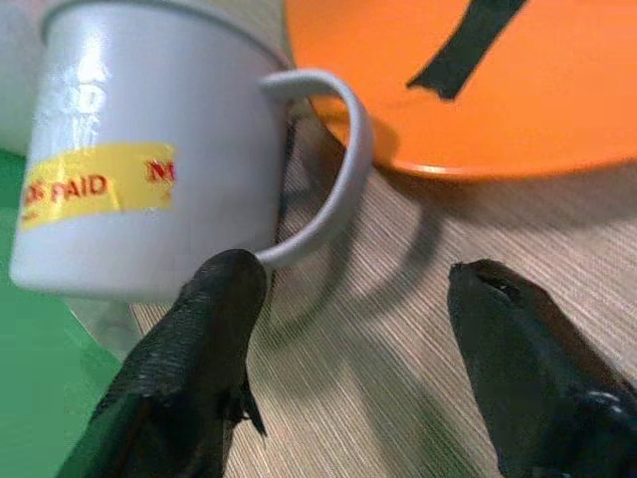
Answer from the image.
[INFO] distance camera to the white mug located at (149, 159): 0.10 meters
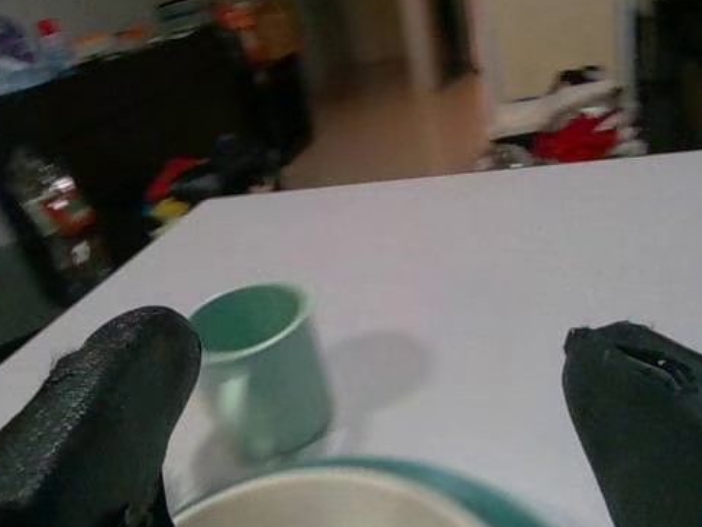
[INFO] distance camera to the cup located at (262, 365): 0.29 meters
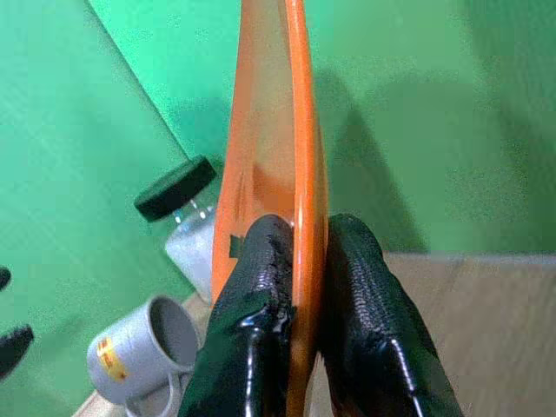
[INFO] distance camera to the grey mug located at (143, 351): 0.32 meters
